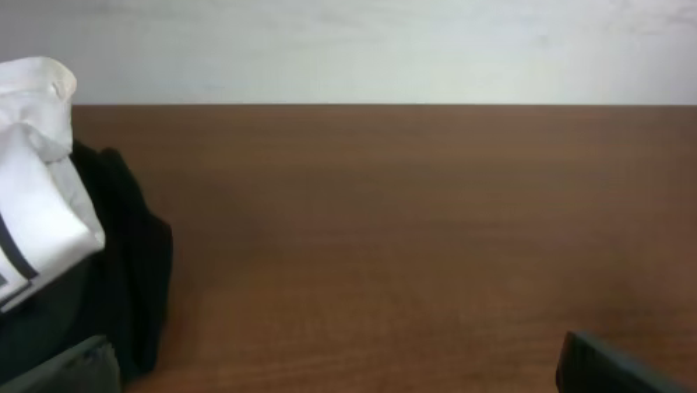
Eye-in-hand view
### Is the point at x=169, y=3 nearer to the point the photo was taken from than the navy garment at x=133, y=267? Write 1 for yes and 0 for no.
0

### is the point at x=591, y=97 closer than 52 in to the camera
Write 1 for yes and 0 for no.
1

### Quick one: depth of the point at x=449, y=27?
23.5 in

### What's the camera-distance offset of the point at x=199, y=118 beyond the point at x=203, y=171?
3.5 in

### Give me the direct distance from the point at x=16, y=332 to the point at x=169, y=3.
16.7 in

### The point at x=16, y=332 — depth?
8.7 in

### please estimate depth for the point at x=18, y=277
8.0 in

